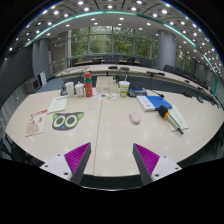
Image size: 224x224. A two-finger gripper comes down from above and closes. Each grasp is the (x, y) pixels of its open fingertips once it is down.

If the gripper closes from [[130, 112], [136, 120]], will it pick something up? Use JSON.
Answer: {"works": false, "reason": "finger_hits_object"}

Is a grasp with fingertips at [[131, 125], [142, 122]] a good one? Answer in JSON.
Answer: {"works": false, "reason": "slips"}

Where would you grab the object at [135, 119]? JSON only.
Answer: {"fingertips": [[127, 117], [139, 115]]}

